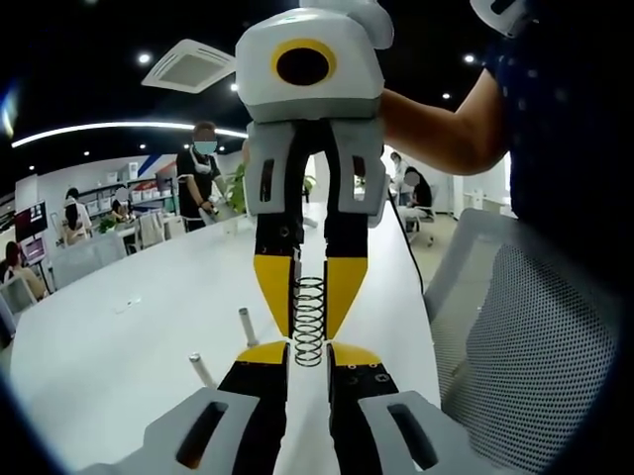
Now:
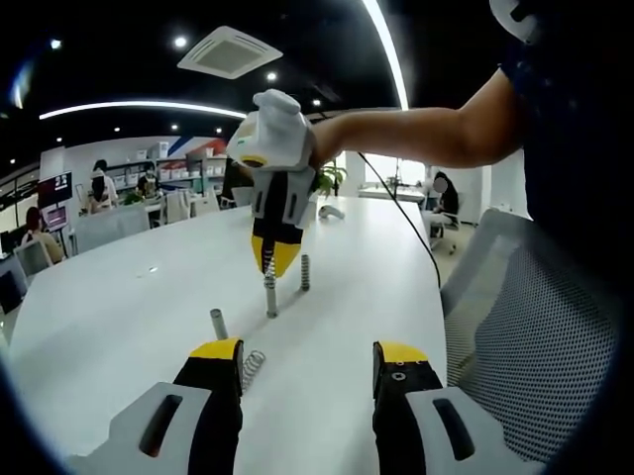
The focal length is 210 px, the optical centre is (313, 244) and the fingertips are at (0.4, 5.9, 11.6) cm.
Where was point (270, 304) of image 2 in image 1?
[249, 333]
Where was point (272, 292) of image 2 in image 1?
[247, 318]
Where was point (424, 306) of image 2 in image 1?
[408, 313]
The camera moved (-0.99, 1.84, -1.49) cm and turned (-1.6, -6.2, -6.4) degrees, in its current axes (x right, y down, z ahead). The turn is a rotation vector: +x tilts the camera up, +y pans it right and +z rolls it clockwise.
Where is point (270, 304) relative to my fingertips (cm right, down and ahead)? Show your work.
In image 1: (249, 333)
Lens distortion: too large to triangulate
Depth ≈ 26.2 cm
Right of the camera ≈ -5.5 cm
Down from the camera ≈ 7.8 cm
Offset = (right, down, depth) - fingertips = (-5.5, 7.8, 26.2) - (0.4, 5.9, 11.6) = (-5.9, 1.9, 14.6) cm
Would closing now pinch that exact spot? no
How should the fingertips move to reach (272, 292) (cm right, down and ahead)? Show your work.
In image 1: (247, 318)
Lens distortion: too large to triangulate
Depth ≈ 25.7 cm
Right of the camera ≈ -5.1 cm
Down from the camera ≈ 6.0 cm
Offset = (right, down, depth) - fingertips = (-5.1, 6.0, 25.7) - (0.4, 5.9, 11.6) = (-5.5, 0.1, 14.1) cm
Would closing now pinch that exact spot? no
